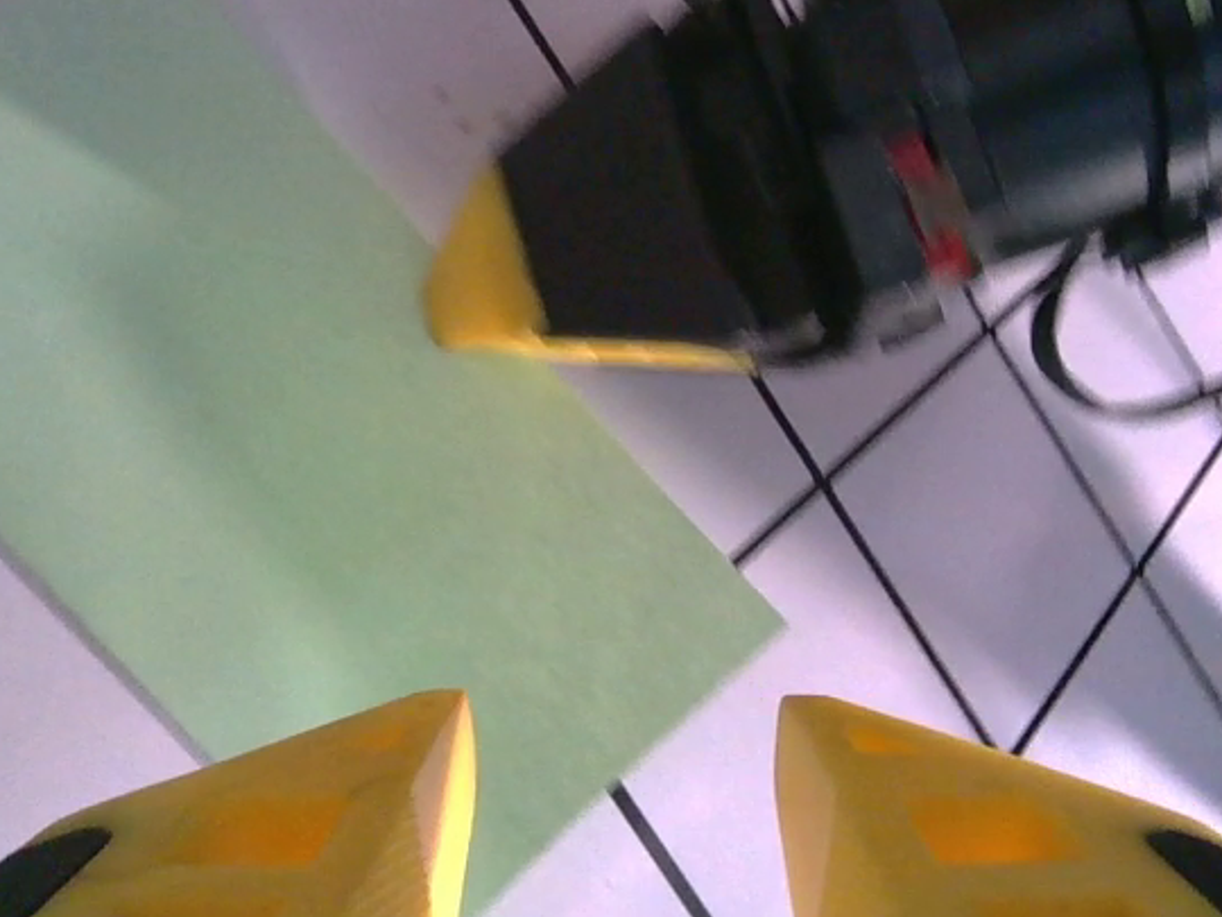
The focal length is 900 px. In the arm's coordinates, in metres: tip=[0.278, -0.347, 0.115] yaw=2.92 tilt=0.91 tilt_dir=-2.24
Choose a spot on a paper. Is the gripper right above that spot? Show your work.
Paper: pixel (164, 361)
Spot straight below the gripper: (365, 728)
Gap right in the picture ≈ -0.048 m
Gap up in the picture ≈ 0.070 m
Picture right, in the arm's axes = (cos(yaw), sin(yaw)) = (cos(2.92), sin(2.92)) = (-0.976, 0.220)
Picture up, in the arm's axes = (-sin(yaw), cos(yaw)) = (-0.220, -0.976)
Move = gap right × picture right + gap up × picture up = -0.048 × (-0.976, 0.220) + 0.070 × (-0.220, -0.976) = (0.031, -0.079) m
Target = tip + move = (0.278, -0.347) + (0.031, -0.079) = (0.309, -0.426) m
Length of the move = √(0.031² + (-0.079)²) = 0.085 m
Lined up (within 0.02 m)? 0.085 ≥ 0.02, so no
